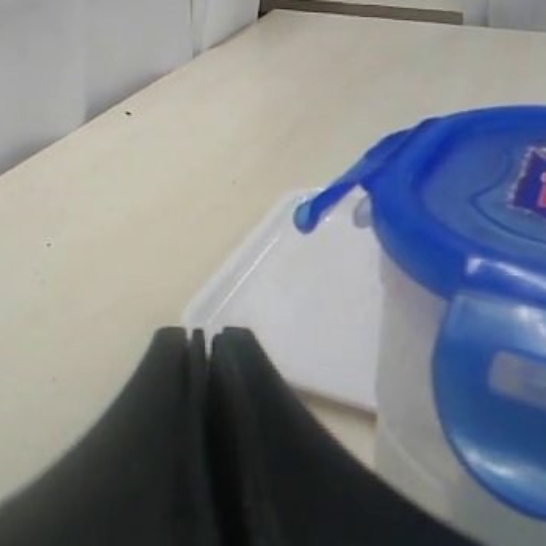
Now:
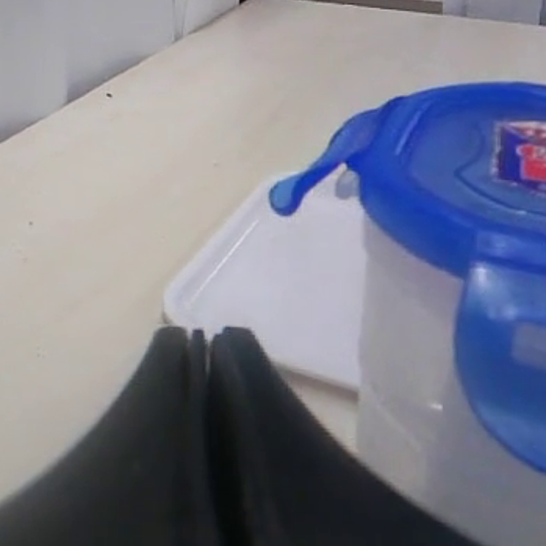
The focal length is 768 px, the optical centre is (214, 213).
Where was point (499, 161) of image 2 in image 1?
[519, 188]
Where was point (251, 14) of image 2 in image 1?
[269, 29]
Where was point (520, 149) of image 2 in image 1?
[545, 176]
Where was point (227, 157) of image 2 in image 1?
[246, 174]
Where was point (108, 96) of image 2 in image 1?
[127, 114]
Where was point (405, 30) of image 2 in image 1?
[426, 41]
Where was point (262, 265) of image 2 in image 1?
[281, 284]
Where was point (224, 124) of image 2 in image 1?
[243, 140]
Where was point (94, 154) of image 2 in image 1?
[113, 173]
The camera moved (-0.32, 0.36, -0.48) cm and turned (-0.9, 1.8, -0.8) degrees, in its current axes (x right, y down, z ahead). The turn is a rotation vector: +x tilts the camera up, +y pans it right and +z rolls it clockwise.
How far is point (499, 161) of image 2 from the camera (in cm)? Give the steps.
Match in image 1: (519, 188)
Lens distortion: small
Without the rotation = (519, 188) rotated by (0.9, -1.8, 0.8) degrees = (492, 180)
Shift in y = 180 − 161 = 19 px
Pixels from centre = 180 − 213 = -33 px
Depth = (focal length × move down − pixels from centre × move ahead) / shift = (768 × 0.36 − (-33) × (-0.48)) / 19 = (276.48 − 15.84) / 19 = 260.64 / 19 = 13.7 cm
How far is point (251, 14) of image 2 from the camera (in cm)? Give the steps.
Match in image 1: (269, 29)
Lens distortion: small
Without the rotation = (269, 29) rotated by (0.9, -1.8, 0.8) degrees = (248, 17)
Shift in x = 248 − 251 = -3 px, too small to triangulate
Depth by eye ≈ 93.3 cm
